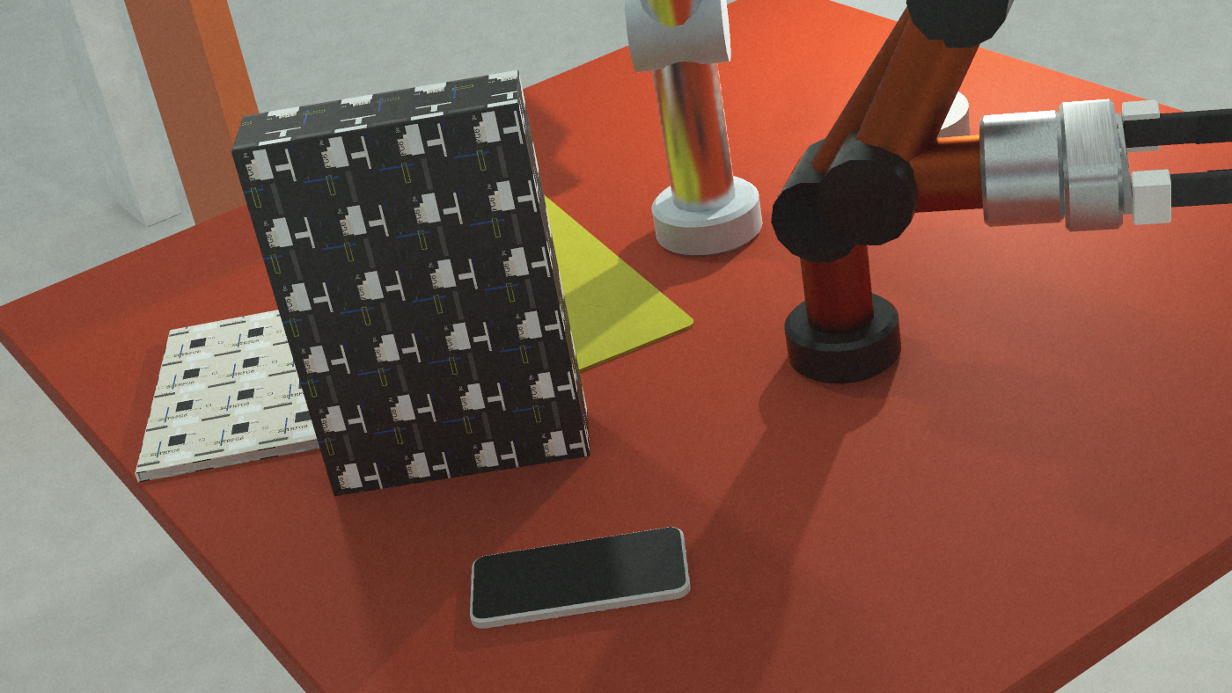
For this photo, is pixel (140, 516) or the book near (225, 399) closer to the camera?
The book near (225, 399).

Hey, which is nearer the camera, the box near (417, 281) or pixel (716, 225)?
The box near (417, 281).

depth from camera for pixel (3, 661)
2.63 meters.

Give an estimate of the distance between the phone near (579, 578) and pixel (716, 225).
0.44 meters.

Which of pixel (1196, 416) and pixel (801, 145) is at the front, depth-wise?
Pixel (1196, 416).

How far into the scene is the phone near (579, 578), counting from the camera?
1.16 meters.

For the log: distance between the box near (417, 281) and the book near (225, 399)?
0.29 meters.

